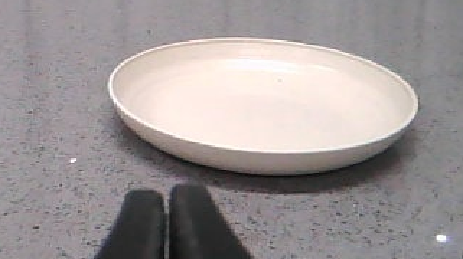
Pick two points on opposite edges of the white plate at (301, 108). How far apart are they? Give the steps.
Physical size ≈ 18.7 cm
Edges: (112, 99), (414, 114)
Apparent size = √((414 − 112)² + (114 − 99)²) = 302 px
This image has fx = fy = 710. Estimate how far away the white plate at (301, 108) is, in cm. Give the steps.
Distance from the camera = focal length × physical size ÷ apparent size = 710 × 18.7 ÷ 302 = 44.0 cm
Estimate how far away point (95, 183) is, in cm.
39.5
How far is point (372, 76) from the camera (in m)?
0.493
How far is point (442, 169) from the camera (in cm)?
41.7
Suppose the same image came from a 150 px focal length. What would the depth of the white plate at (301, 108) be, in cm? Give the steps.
Distance from the camera = focal length × physical size ÷ apparent size = 150 × 18.7 ÷ 302 = 9.3 cm
